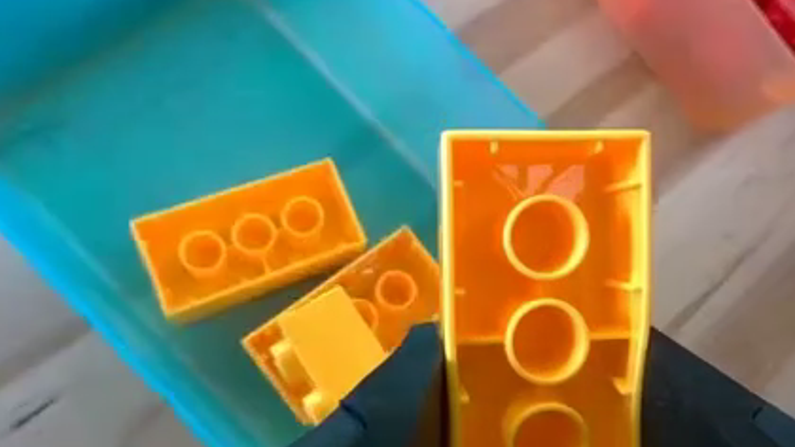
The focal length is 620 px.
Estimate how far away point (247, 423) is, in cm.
19.8
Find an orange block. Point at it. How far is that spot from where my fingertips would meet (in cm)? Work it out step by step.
Where the fingertips would meet: at (537, 361), depth ≈ 11.0 cm
Orange block: at (546, 190), depth ≈ 9.3 cm
Forward = object depth - fingertip depth = 9.3 - 11.0 = -1.7 cm
Right of the fingertips ≈ 0.0 cm
Down from the fingertips ≈ -2.9 cm
Total distance = √(forward² + right² + down²) = √((-1.7)² + 0.0² + (-2.9)²) = 3.4 cm
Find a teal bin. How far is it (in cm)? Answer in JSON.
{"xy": [133, 55], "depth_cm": 22.2}
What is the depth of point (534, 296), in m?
0.093
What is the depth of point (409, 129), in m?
0.241
